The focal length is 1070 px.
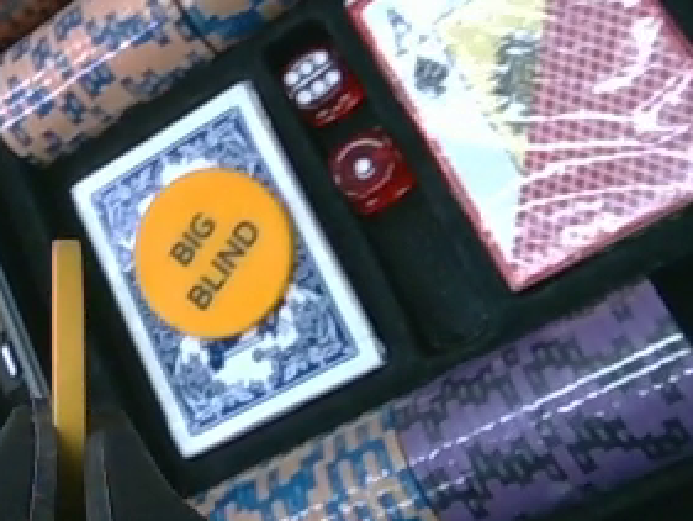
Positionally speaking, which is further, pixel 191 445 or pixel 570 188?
pixel 191 445

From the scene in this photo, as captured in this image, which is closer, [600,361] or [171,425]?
[600,361]

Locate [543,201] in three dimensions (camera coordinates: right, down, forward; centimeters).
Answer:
(4.7, -1.5, 28.6)

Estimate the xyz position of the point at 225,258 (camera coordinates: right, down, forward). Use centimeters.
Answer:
(-3.5, -0.1, 30.7)

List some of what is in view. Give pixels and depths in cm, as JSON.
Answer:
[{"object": "thin orange disc", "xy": [62, 351], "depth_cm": 13.8}]

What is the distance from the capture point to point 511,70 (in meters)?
0.29

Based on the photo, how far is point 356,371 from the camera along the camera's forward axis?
0.978ft

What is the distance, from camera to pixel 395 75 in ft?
0.98

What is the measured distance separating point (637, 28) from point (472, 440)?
0.11 metres

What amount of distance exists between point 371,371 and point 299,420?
0.95 inches

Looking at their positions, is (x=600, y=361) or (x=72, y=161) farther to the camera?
(x=72, y=161)

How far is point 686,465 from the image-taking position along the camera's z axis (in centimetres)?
27.2

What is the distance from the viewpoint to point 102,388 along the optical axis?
0.30m

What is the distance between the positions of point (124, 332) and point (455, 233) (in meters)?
0.10

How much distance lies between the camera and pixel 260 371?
0.30 meters

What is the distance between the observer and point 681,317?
0.29 m

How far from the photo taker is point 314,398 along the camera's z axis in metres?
0.30

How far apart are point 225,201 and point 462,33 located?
79 mm
